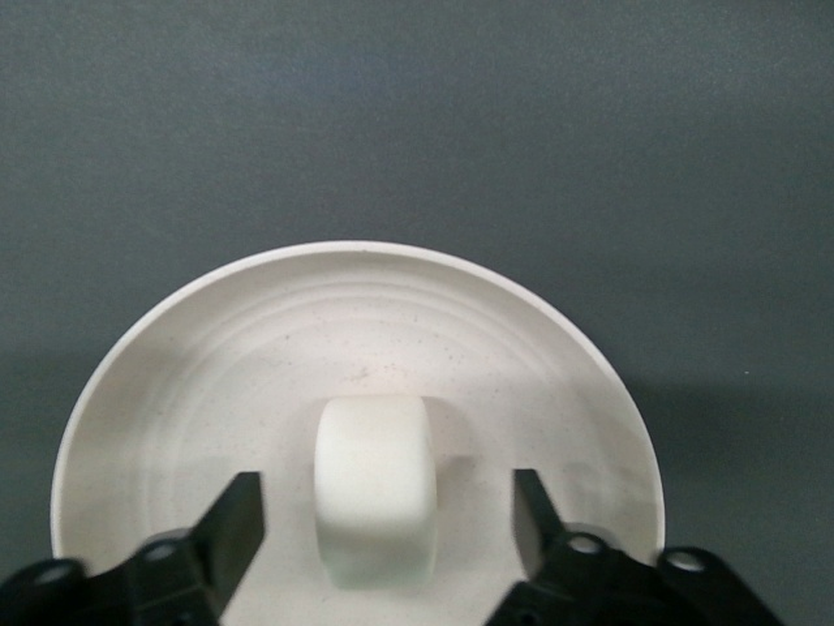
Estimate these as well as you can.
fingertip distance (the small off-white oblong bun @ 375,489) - 2.3 cm.
